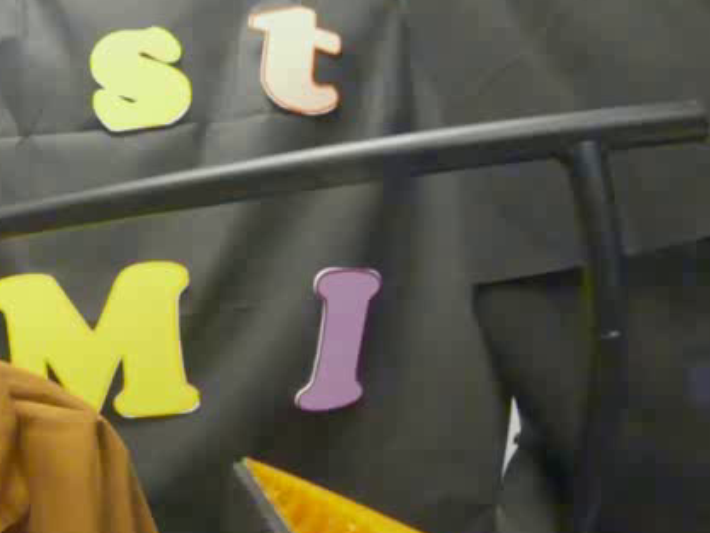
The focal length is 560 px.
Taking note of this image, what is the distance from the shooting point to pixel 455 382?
1.083 meters

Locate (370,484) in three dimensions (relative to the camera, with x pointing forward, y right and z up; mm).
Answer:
(1019, 69, -471)

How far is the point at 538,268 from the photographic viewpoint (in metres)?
0.947

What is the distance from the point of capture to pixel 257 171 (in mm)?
224

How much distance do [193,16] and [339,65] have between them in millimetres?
345

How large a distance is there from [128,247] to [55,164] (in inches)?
8.77

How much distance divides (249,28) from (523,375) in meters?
0.962

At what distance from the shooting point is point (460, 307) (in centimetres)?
111.0

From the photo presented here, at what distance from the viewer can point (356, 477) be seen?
3.316 ft

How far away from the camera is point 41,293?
0.784 m

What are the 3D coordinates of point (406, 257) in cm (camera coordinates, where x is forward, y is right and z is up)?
(109.9, 10.4, 1.8)

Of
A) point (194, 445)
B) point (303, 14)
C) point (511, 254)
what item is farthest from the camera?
point (303, 14)

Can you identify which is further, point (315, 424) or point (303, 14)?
point (303, 14)

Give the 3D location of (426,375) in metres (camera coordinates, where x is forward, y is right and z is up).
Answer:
(1.069, 0.154, -0.233)

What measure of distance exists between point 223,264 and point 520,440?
727 mm

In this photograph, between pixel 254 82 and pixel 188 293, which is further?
pixel 254 82

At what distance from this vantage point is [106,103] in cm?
91.0

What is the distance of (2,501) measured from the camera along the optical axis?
0.269 meters

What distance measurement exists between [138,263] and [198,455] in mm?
398

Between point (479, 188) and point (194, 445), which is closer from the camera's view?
point (194, 445)

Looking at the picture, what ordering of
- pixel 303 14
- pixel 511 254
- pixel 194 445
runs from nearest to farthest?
pixel 194 445 < pixel 511 254 < pixel 303 14

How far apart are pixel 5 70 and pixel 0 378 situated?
0.856 meters

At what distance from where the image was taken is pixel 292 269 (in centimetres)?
99.6
